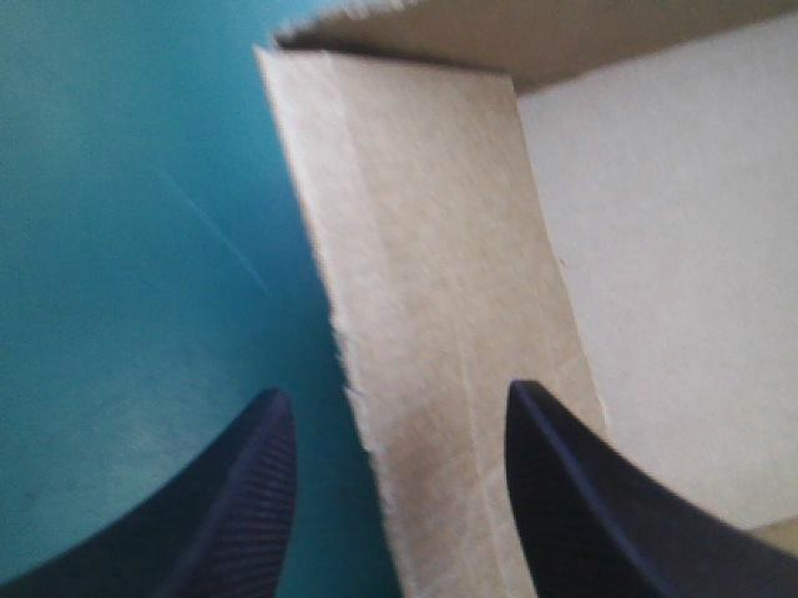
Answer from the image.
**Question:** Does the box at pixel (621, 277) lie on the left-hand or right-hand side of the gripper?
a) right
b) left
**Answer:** a

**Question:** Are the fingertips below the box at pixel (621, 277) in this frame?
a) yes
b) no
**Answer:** a

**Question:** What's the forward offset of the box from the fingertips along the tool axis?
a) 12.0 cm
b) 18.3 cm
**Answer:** a

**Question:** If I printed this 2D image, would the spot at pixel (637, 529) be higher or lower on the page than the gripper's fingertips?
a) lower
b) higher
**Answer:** a

